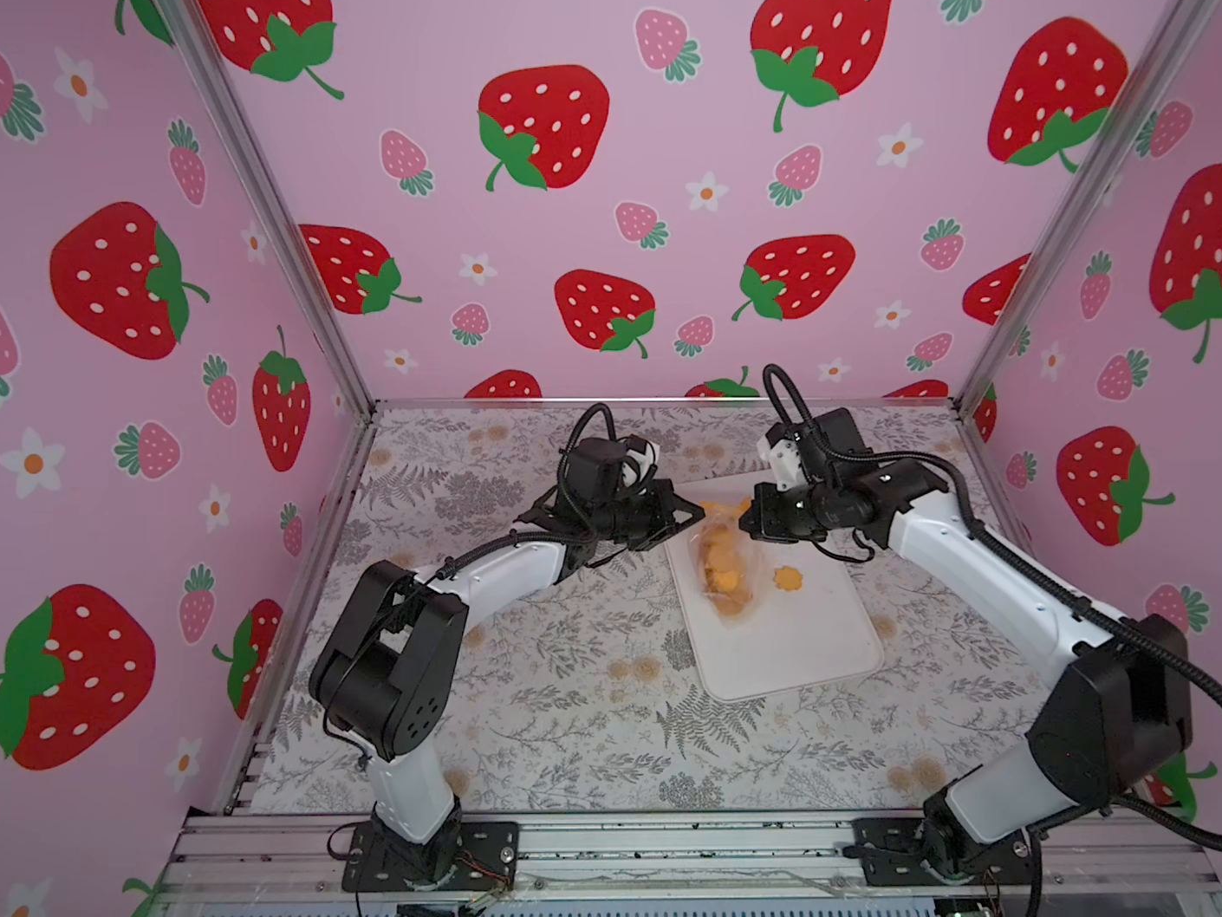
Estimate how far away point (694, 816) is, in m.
0.786
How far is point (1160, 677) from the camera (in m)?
0.443
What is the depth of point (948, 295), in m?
1.099
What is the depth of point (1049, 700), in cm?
45.8
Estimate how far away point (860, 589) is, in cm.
98.3
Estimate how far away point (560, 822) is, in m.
0.793
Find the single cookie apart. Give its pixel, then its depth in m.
(787, 578), 0.990 m
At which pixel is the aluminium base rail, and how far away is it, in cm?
(1066, 879), 73.9 cm
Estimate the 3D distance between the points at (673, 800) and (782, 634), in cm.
27.3
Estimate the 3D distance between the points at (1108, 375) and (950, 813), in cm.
65.3
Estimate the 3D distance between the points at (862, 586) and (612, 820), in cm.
50.3
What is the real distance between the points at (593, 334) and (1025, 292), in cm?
73.9
